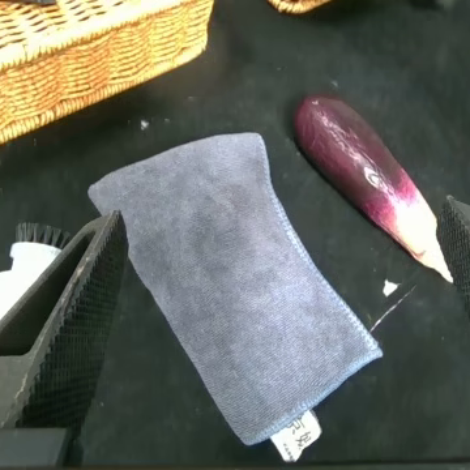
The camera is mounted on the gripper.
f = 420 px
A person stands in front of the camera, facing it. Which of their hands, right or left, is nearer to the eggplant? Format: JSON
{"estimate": "left"}
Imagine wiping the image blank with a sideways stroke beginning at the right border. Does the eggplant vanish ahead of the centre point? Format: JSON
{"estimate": "yes"}
